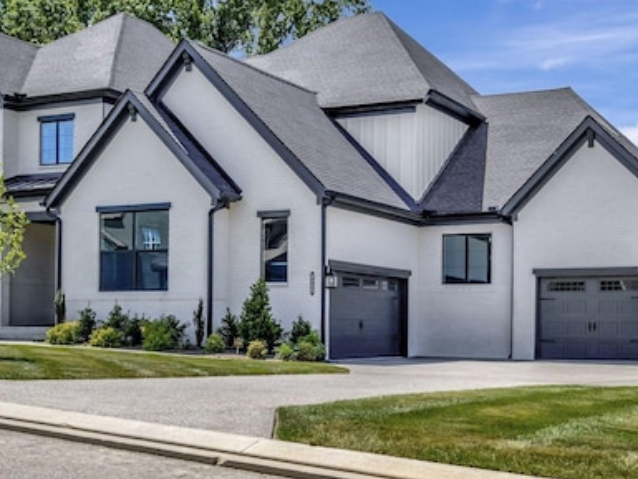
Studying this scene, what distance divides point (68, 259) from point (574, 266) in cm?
1485

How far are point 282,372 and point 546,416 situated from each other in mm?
8939

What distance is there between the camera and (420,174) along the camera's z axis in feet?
109

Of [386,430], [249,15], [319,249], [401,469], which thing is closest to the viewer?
[401,469]

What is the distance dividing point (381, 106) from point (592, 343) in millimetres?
10051

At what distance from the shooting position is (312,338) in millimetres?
26661

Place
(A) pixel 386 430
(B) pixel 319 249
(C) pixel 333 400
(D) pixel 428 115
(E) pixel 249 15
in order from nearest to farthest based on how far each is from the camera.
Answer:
(A) pixel 386 430, (C) pixel 333 400, (B) pixel 319 249, (D) pixel 428 115, (E) pixel 249 15

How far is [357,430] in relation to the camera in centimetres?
1304

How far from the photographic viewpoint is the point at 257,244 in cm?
2827

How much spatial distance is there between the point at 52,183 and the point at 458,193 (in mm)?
12897

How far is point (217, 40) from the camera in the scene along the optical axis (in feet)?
181

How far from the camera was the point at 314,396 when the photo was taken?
56.1ft

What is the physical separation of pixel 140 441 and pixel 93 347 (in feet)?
52.8

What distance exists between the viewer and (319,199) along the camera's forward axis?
89.5 ft

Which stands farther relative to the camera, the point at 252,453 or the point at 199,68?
the point at 199,68

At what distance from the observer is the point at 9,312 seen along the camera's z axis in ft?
107

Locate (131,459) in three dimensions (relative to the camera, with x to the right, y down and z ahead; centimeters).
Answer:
(-209, 246, 1130)

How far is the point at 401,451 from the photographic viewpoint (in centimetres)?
1176

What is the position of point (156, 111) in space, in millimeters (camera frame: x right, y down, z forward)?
(-4809, -3778, 30221)

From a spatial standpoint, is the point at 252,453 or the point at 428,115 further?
the point at 428,115

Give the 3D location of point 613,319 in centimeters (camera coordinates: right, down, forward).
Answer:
(849, 230, 2990)

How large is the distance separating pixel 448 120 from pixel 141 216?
11842 mm

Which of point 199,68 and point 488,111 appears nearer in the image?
point 199,68
